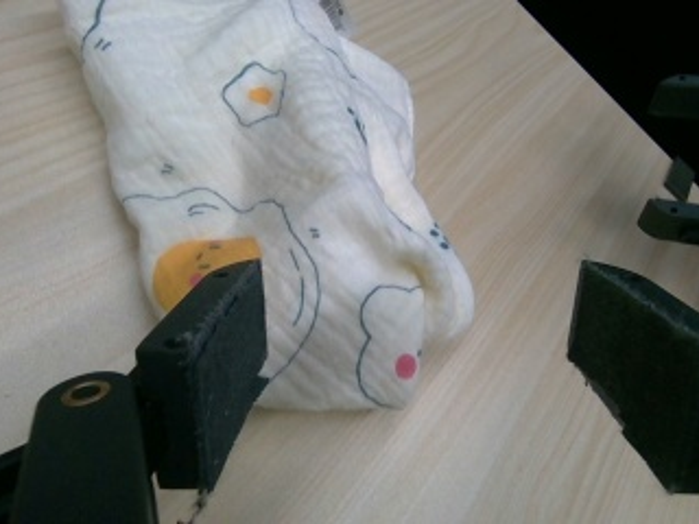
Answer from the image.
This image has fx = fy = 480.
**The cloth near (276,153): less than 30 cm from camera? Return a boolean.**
True

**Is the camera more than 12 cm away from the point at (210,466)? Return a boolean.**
False

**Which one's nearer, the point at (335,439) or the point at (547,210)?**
The point at (335,439)

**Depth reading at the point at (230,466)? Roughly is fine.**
15 cm

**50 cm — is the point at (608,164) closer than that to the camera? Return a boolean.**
True

